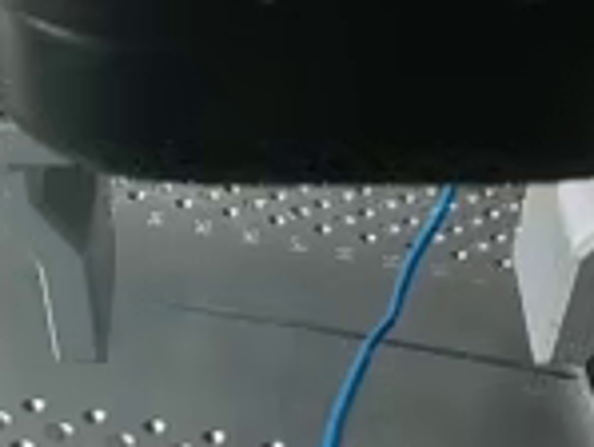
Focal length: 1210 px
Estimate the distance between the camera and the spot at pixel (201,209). 0.507 meters.
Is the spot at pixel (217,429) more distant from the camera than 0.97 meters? No.
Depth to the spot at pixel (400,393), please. 0.435 meters.
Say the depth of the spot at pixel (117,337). 0.426 meters.
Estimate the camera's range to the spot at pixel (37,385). 0.395 meters.
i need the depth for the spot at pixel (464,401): 0.440 meters.
